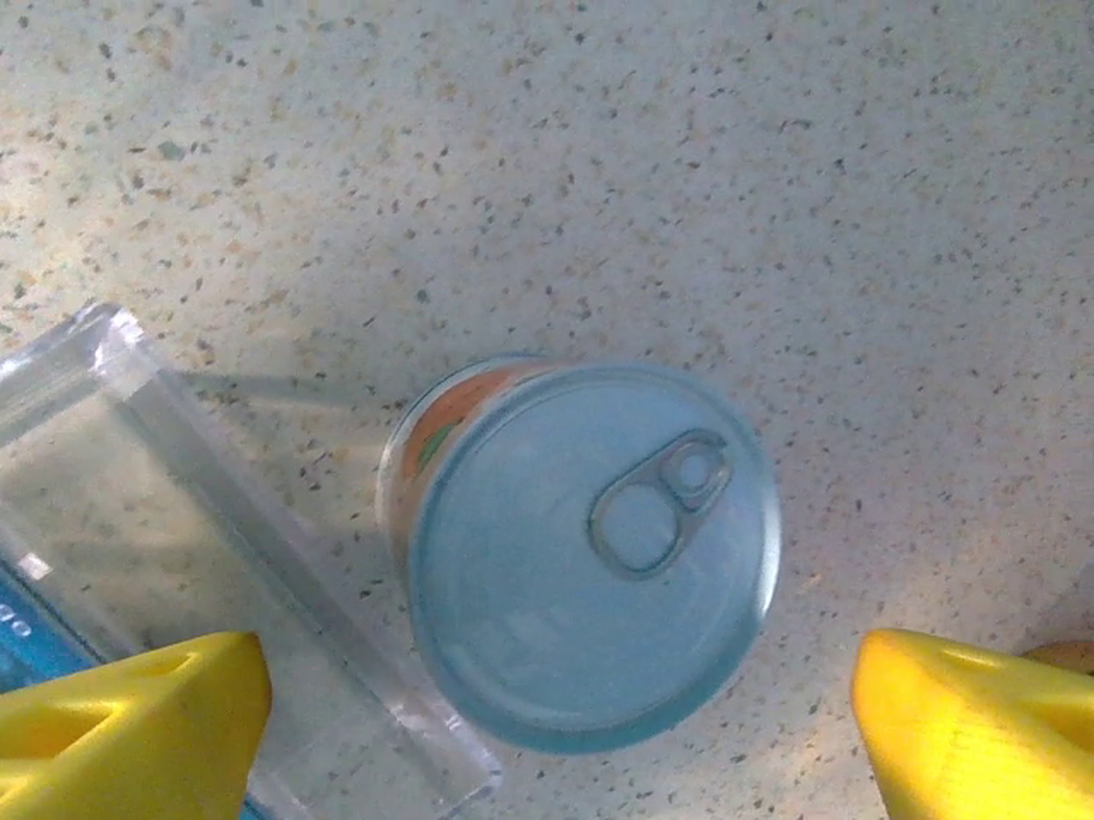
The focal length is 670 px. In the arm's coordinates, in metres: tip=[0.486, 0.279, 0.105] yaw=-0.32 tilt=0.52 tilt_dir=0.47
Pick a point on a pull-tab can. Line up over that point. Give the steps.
Pull-tab can: pixel (590, 545)
Where the gripper would land: (498, 596)
Error right in the picture ≈ 0.018 m
Error up in the picture ≈ 0.007 m
Picture right, in the arm's axes = (cos(yaw), sin(yaw)) = (cos(-0.32), sin(-0.32)) = (0.949, -0.315)
Picture up, in the arm's axes = (-sin(yaw), cos(yaw)) = (0.315, 0.949)
Move = error right × picture right + error up × picture up = 0.018 × (0.949, -0.315) + 0.007 × (0.315, 0.949) = (0.019, 0.001) m
Goal = tip + move = (0.486, 0.279) + (0.019, 0.001) = (0.505, 0.280) m
Distance to move = √(0.019² + 0.001²) = 0.019 m
Lined up already (within 0.02 m)? 0.019 < 0.02, so yes
